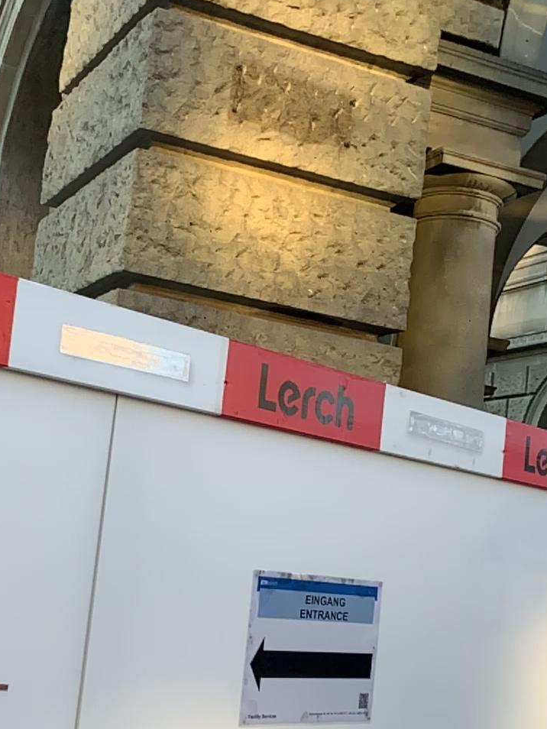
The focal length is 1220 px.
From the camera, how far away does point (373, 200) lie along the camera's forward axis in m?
4.67

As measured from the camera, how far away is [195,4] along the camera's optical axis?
14.5ft

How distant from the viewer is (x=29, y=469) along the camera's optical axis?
1959 mm

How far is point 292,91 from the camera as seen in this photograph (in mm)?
4540

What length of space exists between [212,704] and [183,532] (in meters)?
0.34

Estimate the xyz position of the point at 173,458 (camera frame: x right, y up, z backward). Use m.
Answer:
(-0.18, -0.17, -2.20)

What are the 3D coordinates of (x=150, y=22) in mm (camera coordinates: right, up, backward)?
(-445, 1225, -4395)

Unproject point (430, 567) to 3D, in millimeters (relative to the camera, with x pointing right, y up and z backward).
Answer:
(358, -465, -2821)

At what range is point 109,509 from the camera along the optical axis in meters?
2.08

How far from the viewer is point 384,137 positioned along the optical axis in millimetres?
4742

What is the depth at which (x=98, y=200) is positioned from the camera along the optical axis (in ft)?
14.6

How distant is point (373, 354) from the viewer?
15.3ft

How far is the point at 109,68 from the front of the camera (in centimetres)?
465
